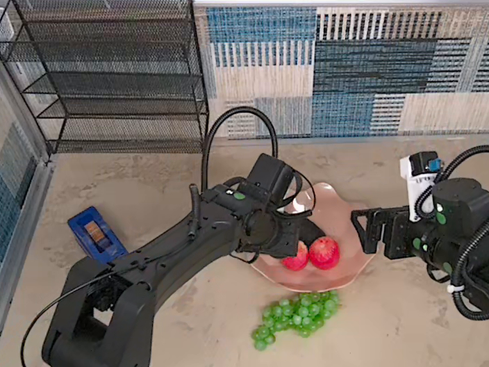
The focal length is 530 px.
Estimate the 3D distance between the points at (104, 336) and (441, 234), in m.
0.396
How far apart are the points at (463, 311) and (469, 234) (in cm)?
8.6
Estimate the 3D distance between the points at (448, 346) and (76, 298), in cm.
66.2
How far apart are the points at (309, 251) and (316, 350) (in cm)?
17.8
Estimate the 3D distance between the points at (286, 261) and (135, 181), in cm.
41.1
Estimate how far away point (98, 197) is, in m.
1.149
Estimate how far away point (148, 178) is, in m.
1.179
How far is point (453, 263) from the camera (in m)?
0.642
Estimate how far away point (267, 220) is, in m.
0.723
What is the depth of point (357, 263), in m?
0.982
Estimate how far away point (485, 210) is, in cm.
59.6
